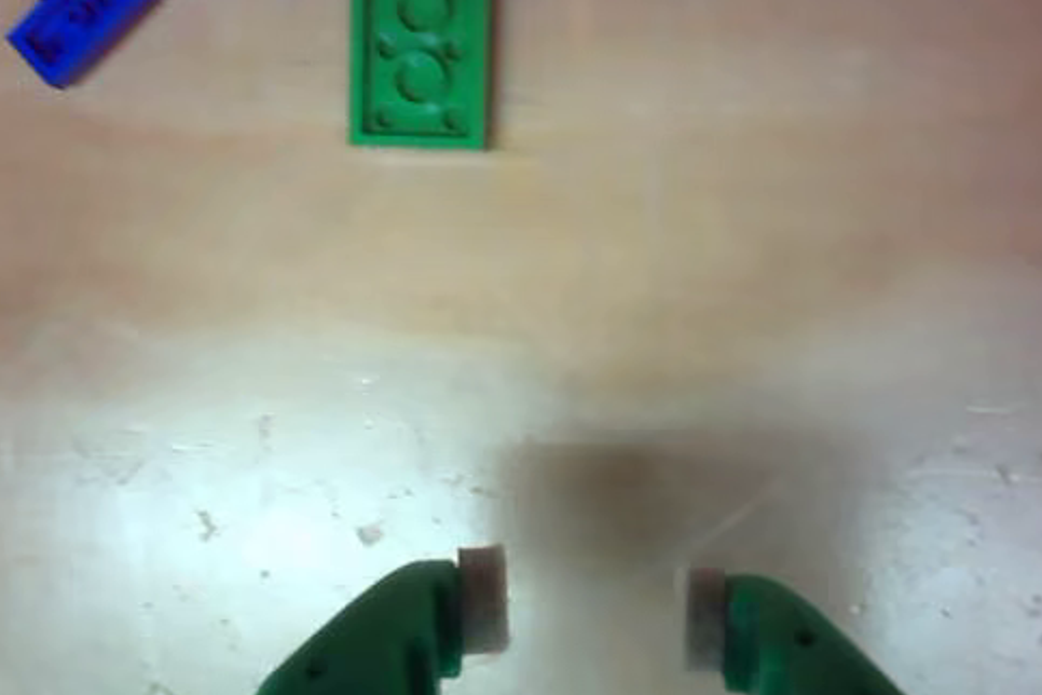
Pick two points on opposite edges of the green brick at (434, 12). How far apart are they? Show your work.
Real span ≈ 2.5 cm
Endpoints: (351, 11), (489, 14)
Apparent span = √((489 - 351)² + (14 - 11)²) = 138 px
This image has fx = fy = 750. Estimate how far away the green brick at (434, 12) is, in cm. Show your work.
Distance from the camera = focal length × real span / apparent span = 750 × 2.5 / 138 = 13.6 cm
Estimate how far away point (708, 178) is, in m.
0.140
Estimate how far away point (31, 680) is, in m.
0.156
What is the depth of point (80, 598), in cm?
15.4
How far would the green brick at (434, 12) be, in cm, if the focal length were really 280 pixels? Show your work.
Distance from the camera = focal length × real span / apparent span = 280 × 2.5 / 138 = 5.1 cm
